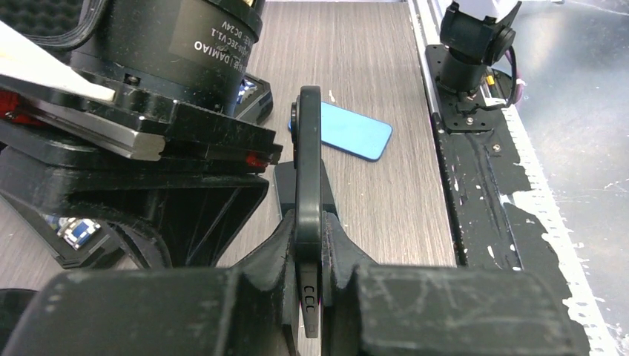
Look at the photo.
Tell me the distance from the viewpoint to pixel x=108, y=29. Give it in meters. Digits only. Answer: 0.096
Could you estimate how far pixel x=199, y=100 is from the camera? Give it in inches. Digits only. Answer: 4.3
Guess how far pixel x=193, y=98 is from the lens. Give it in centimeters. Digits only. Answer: 10.6
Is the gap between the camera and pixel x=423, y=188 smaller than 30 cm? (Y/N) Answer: N
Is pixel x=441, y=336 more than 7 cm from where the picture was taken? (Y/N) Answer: N
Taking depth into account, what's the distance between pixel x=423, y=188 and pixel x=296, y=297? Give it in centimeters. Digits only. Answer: 35.6
